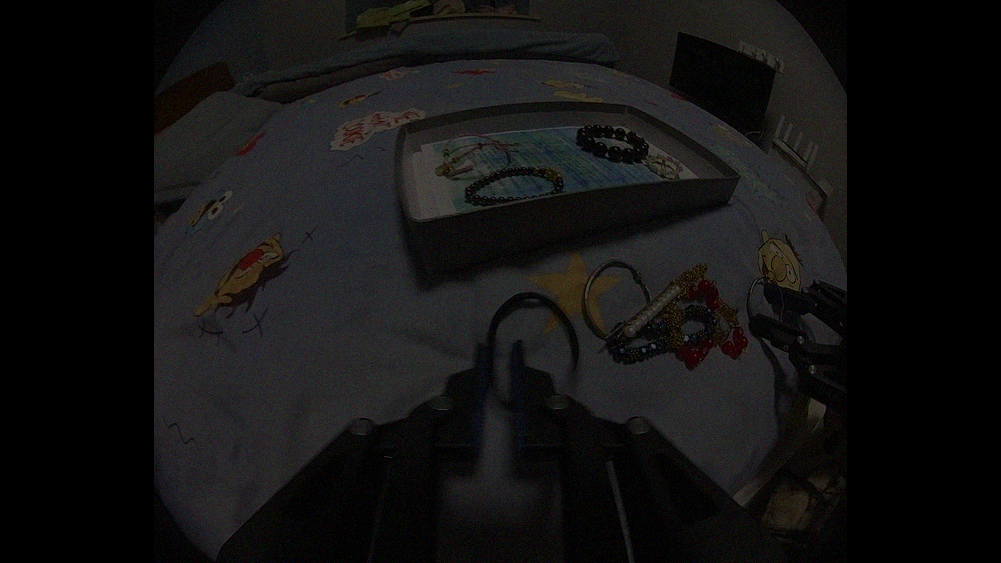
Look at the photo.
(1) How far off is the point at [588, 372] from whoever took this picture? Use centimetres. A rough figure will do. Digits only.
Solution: 12
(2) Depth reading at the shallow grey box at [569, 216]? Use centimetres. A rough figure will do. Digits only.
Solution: 14
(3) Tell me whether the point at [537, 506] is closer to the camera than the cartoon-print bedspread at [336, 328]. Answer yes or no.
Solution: yes
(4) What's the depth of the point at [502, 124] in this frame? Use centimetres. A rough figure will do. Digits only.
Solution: 26
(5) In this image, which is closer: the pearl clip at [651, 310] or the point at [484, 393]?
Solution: point at [484, 393]
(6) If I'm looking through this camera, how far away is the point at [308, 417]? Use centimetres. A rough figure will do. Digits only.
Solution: 9
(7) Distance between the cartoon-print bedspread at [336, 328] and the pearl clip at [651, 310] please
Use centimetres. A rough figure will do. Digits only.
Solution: 17
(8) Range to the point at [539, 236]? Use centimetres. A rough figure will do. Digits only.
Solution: 14
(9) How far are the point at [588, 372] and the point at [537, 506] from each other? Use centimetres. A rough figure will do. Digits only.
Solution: 7
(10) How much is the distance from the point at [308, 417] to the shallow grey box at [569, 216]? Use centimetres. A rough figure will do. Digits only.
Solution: 17
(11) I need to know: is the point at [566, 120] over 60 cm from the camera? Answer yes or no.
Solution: no
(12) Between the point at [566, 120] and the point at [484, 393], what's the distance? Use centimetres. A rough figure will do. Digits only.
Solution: 31
